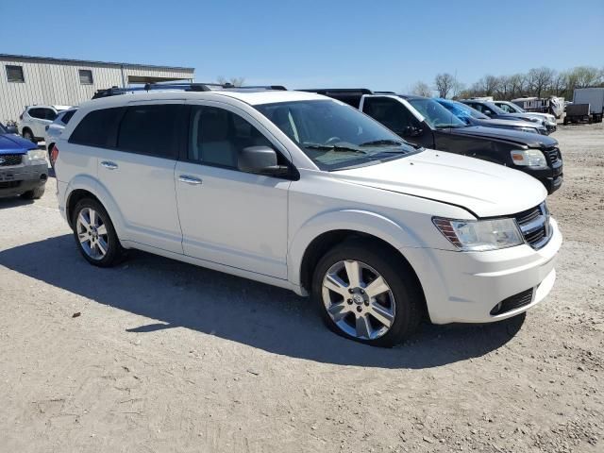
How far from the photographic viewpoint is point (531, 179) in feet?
13.7

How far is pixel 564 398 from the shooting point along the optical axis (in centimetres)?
303

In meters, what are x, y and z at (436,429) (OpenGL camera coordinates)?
(0.73, -1.11, -2.79)

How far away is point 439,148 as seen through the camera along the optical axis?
314 inches

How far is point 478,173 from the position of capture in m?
3.96

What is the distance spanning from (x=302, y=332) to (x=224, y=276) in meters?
1.46

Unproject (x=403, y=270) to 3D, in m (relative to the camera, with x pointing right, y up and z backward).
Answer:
(0.68, -0.29, -3.43)

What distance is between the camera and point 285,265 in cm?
395

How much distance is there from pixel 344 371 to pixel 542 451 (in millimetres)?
1231

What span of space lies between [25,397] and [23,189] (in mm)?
6684

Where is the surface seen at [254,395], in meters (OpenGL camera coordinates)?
(-0.29, -1.04, -3.13)

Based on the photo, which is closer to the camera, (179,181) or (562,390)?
(562,390)

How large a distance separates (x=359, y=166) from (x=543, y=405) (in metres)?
2.00

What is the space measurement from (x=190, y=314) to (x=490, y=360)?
2367mm

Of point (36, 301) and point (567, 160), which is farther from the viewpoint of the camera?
point (567, 160)

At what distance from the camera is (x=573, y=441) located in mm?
2666

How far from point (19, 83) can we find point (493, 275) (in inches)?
1236

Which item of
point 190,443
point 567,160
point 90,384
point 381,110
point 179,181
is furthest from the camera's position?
point 567,160

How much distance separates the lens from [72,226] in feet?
18.7

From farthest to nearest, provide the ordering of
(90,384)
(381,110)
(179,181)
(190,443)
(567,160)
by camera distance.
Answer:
(567,160), (381,110), (179,181), (90,384), (190,443)

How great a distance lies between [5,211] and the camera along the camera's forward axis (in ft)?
27.7

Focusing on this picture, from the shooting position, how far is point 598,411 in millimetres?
2900

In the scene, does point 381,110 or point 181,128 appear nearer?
point 181,128
